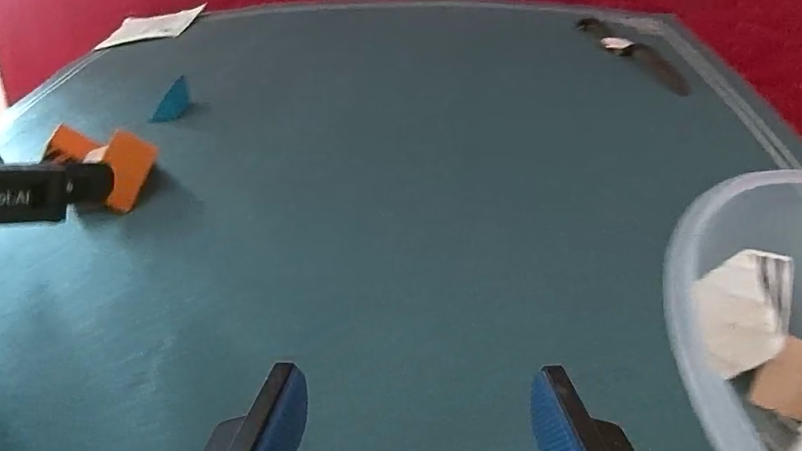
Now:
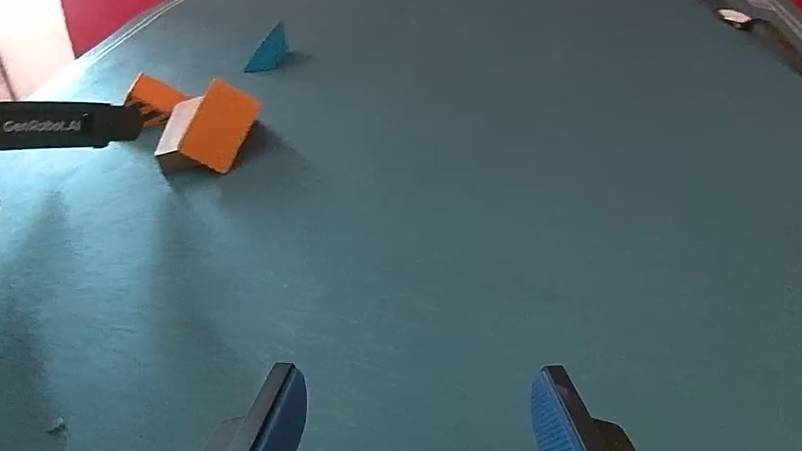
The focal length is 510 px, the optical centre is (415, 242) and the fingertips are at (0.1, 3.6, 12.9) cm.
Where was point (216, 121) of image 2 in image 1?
[120, 166]
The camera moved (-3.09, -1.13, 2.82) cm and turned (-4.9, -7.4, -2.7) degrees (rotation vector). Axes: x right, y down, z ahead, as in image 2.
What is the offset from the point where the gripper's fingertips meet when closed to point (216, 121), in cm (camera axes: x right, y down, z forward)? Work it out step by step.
Match in image 1: (120, 166)
Lens distortion: too large to triangulate
Estimated depth ≈ 23.8 cm
Right of the camera ≈ -10.0 cm
Down from the camera ≈ -6.1 cm
Offset = (right, down, depth) - fingertips = (-10.0, -6.1, 23.8) - (0.1, 3.6, 12.9) = (-10.1, -9.7, 10.9) cm
Would closing now pinch that exact spot? no
